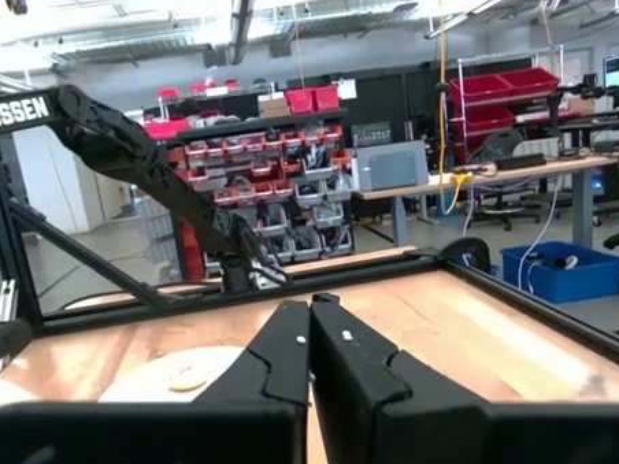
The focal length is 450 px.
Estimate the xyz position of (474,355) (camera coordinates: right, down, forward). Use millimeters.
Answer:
(179, 135, 503)

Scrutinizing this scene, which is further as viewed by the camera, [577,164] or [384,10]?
[384,10]

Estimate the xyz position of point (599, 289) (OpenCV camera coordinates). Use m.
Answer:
(1.493, 0.299, 2.449)

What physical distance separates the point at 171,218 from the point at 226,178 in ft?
1.31

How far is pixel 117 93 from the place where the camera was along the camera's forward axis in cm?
446.5

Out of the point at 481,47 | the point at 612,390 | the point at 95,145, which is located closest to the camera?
the point at 612,390

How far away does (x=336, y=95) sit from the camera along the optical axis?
7.359ft

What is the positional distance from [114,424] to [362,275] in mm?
746

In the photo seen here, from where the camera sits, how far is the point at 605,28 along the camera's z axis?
188.90 inches

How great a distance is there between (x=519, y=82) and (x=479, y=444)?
4009 millimetres

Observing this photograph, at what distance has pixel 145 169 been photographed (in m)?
0.55

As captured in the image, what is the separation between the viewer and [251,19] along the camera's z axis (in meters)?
4.49

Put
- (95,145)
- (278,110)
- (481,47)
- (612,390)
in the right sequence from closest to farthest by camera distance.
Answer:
(612,390) < (95,145) < (278,110) < (481,47)

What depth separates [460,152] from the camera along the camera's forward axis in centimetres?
313.8

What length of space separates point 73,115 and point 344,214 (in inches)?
76.20

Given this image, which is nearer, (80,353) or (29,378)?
(29,378)

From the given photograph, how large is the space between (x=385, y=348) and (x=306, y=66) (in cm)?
491.9

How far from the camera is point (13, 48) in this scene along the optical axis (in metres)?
4.09

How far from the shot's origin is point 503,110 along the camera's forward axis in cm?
352.0

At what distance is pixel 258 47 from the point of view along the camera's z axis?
4594mm

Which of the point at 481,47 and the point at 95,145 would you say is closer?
the point at 95,145

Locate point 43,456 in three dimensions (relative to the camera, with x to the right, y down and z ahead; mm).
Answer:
(-22, 18, 34)

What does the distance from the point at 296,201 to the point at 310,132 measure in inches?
14.10
